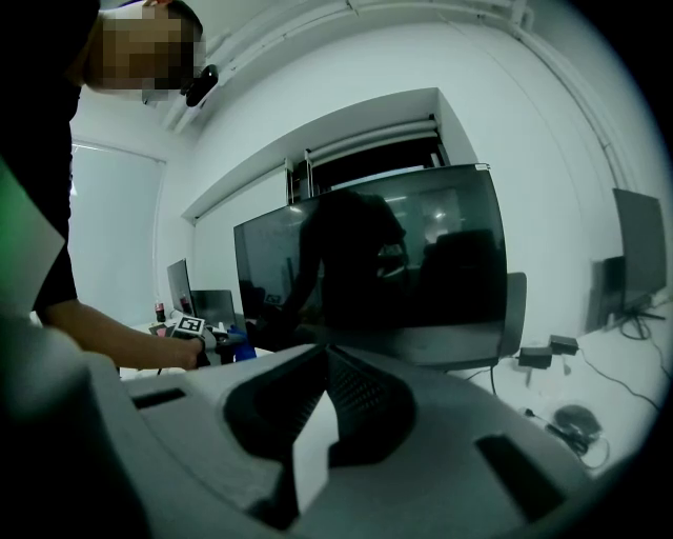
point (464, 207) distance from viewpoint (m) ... 0.203
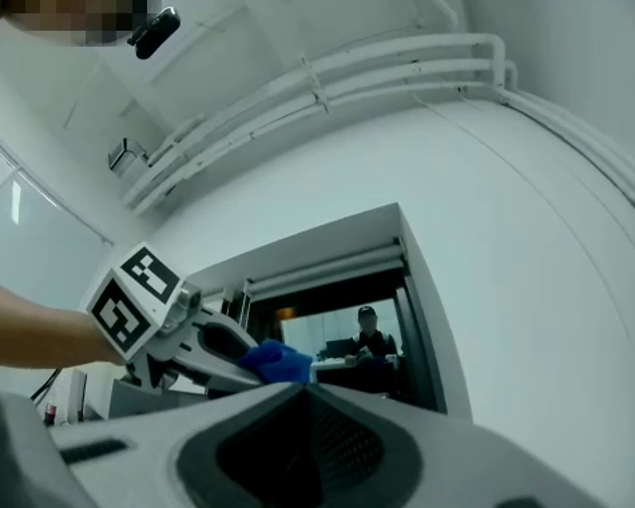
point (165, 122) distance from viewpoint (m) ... 1.667
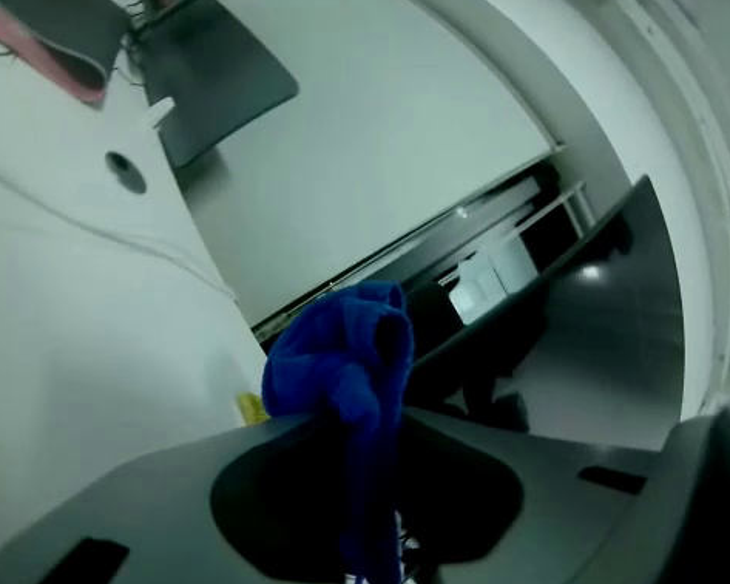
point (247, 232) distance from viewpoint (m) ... 0.479
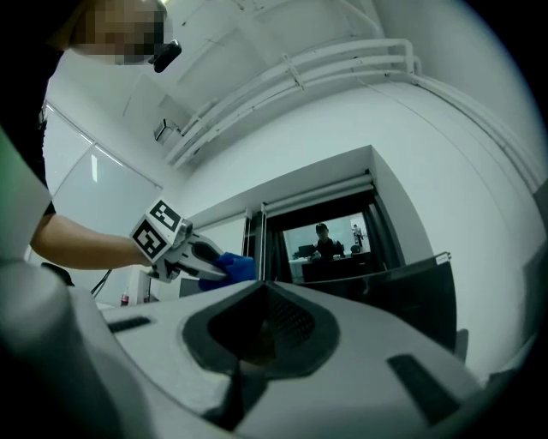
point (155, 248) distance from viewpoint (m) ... 0.163
